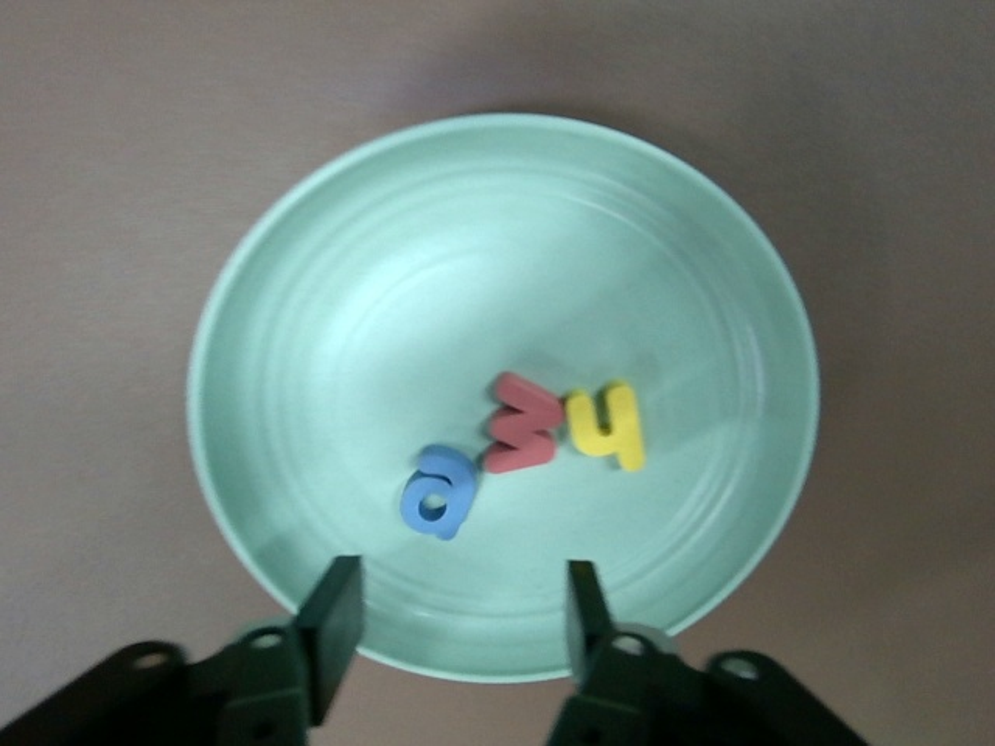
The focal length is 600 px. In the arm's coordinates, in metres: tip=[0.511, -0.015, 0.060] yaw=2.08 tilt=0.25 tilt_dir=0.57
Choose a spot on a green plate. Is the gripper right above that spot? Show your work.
Green plate: pixel (464, 249)
Going straight down, the gripper lands at: (471, 496)
Offset right in the image ~ 0.000 m
Offset up in the image ~ 0.089 m
Image right, in the arm's axes = (cos(yaw), sin(yaw)) = (cos(2.08), sin(2.08)) = (-0.487, 0.873)
Image up, in the arm's axes = (-sin(yaw), cos(yaw)) = (-0.873, -0.487)
Move = offset right * image right + offset up * image up = 0.000 * (-0.487, 0.873) + 0.089 * (-0.873, -0.487) = (-0.078, -0.043) m
Target = tip + move = (0.511, -0.015) + (-0.078, -0.043) = (0.433, -0.058) m
Length of the move = sqrt((-0.078)**2 + (-0.043)**2) = 0.089 m
Lined up (within 0.02 m)? 0.089 >= 0.02, so no
